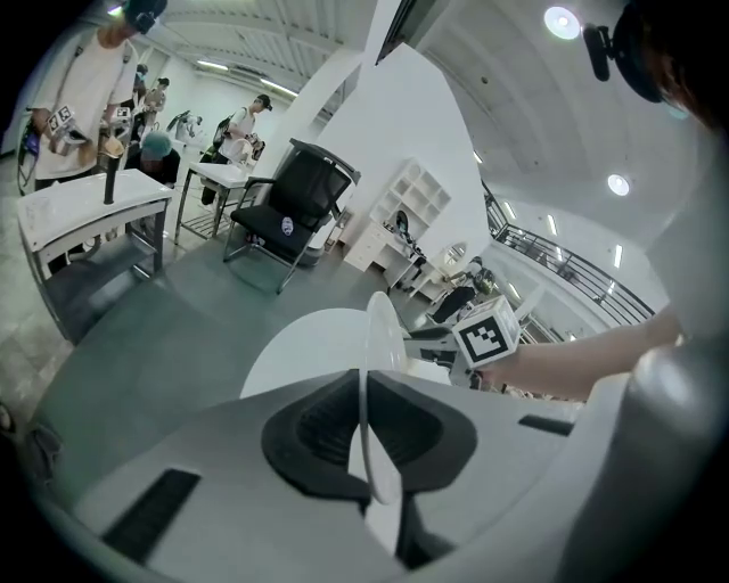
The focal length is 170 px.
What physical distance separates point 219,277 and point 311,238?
68.9cm

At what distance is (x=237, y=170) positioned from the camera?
51.04 inches

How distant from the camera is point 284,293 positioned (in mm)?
1267

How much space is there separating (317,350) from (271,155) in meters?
2.028

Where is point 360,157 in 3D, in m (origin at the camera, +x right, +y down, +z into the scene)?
(-0.038, -1.983, 2.243)

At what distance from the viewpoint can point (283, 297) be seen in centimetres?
122.1

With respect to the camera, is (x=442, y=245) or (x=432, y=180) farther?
(x=442, y=245)

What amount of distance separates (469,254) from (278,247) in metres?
3.834

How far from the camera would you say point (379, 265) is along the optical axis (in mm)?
3362

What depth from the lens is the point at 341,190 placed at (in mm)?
1212

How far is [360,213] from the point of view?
271.1 centimetres

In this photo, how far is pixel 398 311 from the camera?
238.9 centimetres

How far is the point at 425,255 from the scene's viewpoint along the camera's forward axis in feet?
10.697

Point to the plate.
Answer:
(377, 330)

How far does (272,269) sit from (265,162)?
1.160m

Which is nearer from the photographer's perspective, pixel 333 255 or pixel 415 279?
pixel 333 255

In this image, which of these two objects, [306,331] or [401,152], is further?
[401,152]

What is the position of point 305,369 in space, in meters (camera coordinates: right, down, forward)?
(-0.078, 0.112, 0.216)
